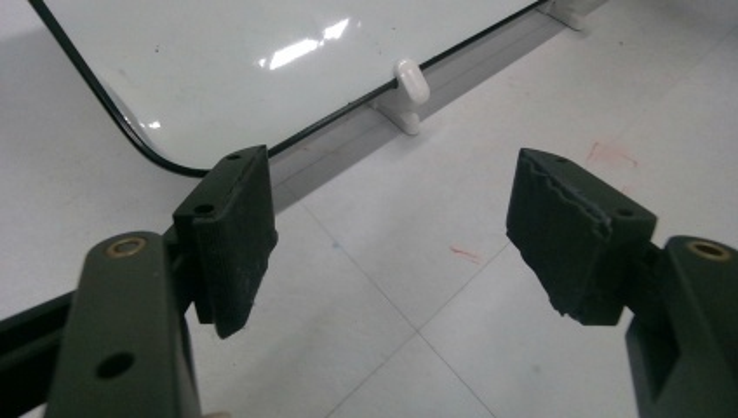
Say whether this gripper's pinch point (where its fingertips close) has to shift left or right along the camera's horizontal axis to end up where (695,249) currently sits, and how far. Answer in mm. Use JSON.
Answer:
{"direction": "right", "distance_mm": 56}

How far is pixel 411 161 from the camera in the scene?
19.6cm

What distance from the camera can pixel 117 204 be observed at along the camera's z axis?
0.170 metres

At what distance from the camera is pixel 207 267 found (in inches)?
3.10

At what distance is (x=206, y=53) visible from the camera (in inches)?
5.57

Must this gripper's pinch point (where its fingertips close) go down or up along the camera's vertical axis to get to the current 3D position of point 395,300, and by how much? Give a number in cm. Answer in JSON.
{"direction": "down", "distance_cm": 4.2}

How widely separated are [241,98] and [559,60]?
215 mm

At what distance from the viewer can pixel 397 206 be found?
18.0cm

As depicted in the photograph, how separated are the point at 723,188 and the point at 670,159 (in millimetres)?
28

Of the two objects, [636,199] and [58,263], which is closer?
[58,263]

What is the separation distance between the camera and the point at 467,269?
165mm

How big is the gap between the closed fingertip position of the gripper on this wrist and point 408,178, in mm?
84

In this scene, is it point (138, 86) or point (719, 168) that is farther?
point (719, 168)

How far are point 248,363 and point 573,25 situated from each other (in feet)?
0.989

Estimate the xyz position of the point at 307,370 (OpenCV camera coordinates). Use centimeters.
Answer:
(-2.3, 5.9, 13.8)

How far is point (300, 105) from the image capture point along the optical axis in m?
0.159

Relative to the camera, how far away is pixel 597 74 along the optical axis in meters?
0.248

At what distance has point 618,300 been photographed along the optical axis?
80 mm

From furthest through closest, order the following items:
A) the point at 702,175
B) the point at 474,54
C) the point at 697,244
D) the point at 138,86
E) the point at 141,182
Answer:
the point at 474,54
the point at 702,175
the point at 141,182
the point at 138,86
the point at 697,244

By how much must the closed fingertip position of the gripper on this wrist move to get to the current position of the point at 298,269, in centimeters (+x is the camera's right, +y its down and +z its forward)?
(-3.4, 3.0, 5.1)

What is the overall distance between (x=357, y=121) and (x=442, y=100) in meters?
0.054

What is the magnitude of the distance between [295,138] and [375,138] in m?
0.056

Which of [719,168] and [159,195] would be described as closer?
[159,195]

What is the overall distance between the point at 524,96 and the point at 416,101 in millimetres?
88

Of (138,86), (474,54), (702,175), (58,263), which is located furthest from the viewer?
(474,54)

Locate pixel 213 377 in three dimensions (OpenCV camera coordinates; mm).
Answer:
(-56, 60, 134)

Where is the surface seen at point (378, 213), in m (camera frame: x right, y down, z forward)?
(0.004, 0.002, 0.177)
